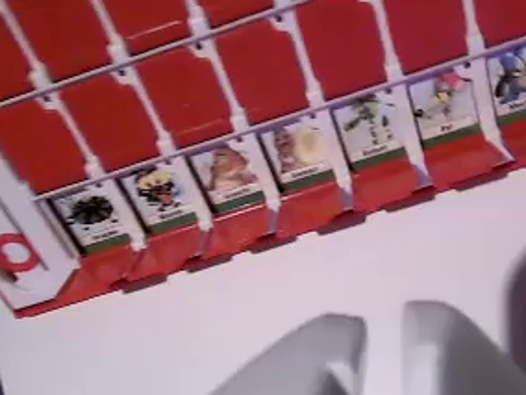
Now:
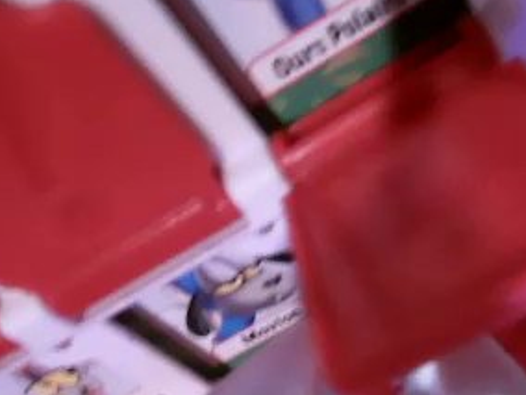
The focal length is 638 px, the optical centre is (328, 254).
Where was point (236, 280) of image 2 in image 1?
[521, 71]
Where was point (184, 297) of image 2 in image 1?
[501, 72]
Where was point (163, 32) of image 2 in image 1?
out of view
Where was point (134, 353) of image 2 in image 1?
[483, 82]
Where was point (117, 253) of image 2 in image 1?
[509, 27]
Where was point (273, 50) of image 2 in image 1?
out of view
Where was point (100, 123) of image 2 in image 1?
out of view
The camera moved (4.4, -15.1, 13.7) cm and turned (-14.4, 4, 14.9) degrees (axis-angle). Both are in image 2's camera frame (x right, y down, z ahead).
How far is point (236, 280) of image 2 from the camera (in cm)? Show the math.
In image 1: (521, 71)
Lens distortion: small
With the camera's turn undone = (521, 71) rotated by (14.4, -4, -14.9) degrees = (413, -158)
Disparity in y = -158 − 280 = -438 px
Pixels from centre = -158 − 254 = -412 px
Depth = (focal length × move down − pixels from centre × move ahead) / disparity = (638 × (-15.1) − (-412) × 13.7) / (-438) = (-9633.8 − (-5644.4)) / (-438) = -3989.4 / (-438) = 9.1 cm
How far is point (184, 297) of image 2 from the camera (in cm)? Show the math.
In image 1: (501, 72)
Lens distortion: small
With the camera's turn undone = (501, 72) rotated by (14.4, -4, -14.9) degrees = (392, -152)
Disparity in y = -152 − 297 = -449 px
Pixels from centre = -152 − 254 = -406 px
Depth = (focal length × move down − pixels from centre × move ahead) / disparity = (638 × (-15.1) − (-406) × 13.7) / (-449) = (-9633.8 − (-5562.2)) / (-449) = -4071.6 / (-449) = 9.1 cm
